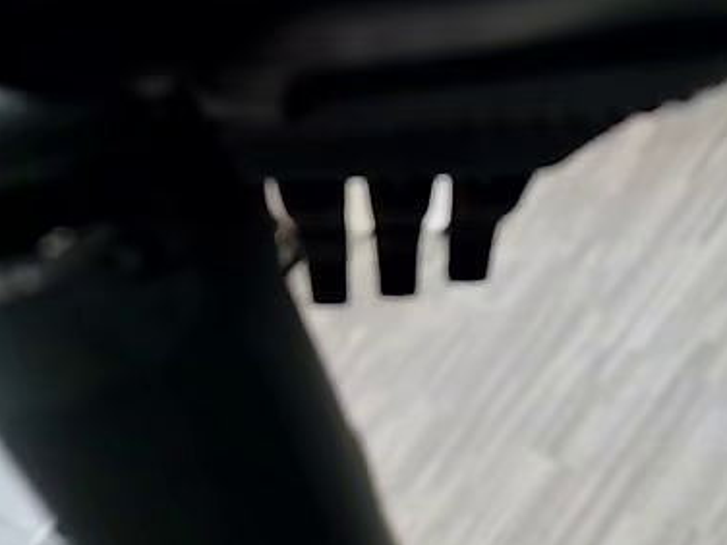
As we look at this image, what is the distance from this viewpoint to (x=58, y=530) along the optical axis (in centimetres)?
7.5

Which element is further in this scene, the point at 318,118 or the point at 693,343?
the point at 693,343

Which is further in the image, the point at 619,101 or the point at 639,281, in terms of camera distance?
the point at 639,281

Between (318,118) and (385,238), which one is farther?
(385,238)

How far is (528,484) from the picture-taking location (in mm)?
1293

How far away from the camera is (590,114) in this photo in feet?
0.221

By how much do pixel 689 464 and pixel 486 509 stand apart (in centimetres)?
55.1

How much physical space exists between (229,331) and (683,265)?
144.6cm

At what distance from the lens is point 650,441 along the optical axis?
1.059 metres

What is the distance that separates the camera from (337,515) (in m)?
0.079

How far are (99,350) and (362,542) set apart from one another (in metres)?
0.045

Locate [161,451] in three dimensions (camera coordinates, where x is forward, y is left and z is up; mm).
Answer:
(69, 24, -21)

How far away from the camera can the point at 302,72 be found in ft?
0.194

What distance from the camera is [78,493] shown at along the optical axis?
2.78 inches

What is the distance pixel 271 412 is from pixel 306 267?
0.272 ft

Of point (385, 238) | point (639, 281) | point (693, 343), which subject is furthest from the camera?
point (639, 281)

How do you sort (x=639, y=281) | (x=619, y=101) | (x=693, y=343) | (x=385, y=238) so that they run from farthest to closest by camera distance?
(x=639, y=281)
(x=693, y=343)
(x=385, y=238)
(x=619, y=101)

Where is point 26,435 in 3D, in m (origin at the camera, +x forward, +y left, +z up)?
(0.068, 0.039, -0.019)

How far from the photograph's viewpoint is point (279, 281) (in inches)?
2.84

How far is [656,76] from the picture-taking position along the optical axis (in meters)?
0.059

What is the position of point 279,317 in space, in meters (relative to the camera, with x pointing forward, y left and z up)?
(0.071, 0.010, -0.006)

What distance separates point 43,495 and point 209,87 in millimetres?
53

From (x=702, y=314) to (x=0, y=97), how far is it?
1.315 metres
